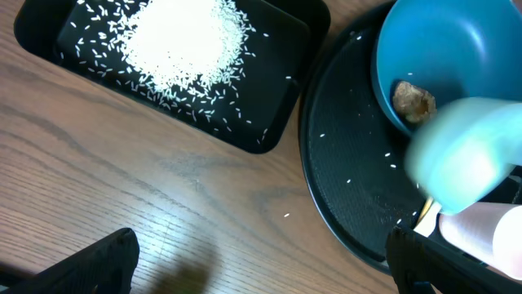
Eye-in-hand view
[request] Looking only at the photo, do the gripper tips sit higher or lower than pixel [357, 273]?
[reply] higher
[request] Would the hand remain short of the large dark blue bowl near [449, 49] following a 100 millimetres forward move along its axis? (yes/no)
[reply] yes
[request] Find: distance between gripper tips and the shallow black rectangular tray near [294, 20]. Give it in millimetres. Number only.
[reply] 299
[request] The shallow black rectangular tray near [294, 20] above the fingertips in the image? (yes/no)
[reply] yes
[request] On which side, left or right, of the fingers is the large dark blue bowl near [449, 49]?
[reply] right
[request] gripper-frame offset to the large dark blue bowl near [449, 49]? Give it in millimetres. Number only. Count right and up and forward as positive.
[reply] 247, 36, 300
